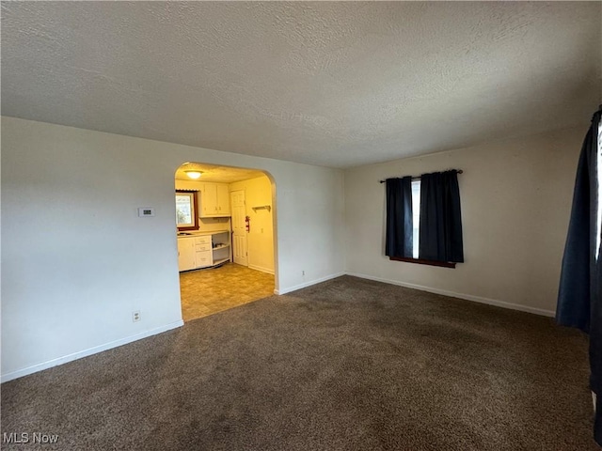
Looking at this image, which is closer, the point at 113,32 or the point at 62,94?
the point at 113,32

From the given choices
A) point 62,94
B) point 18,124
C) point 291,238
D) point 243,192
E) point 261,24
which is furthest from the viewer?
point 243,192

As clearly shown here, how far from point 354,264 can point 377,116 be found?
11.7 ft

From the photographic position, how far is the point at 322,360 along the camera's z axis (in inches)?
90.5

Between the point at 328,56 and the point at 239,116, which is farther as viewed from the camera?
the point at 239,116

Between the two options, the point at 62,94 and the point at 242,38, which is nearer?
the point at 242,38

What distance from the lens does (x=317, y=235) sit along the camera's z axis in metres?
4.85

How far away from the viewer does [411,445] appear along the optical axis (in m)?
1.44

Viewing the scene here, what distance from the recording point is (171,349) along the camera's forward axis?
2.55 m

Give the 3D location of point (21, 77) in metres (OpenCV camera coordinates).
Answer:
(-1.81, -0.96, 1.56)

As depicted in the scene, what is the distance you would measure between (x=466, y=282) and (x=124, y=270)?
4700 mm

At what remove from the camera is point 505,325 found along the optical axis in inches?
113

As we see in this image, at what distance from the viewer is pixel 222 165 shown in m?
3.48

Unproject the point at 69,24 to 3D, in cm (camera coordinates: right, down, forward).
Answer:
(-110, -95, 115)

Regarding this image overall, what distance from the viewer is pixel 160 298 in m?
2.97

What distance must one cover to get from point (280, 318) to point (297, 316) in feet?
0.78

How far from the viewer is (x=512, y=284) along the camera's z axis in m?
3.37

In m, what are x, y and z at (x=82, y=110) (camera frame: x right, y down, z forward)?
(-1.86, -0.98, 2.05)

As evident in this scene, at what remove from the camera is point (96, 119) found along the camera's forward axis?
88.8 inches

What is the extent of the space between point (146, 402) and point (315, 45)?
2.68m

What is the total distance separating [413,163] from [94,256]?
4692 millimetres

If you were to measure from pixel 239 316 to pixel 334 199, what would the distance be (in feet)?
9.86

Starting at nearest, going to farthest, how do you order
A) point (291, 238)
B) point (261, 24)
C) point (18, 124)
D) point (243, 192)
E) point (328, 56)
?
point (261, 24) < point (328, 56) < point (18, 124) < point (291, 238) < point (243, 192)
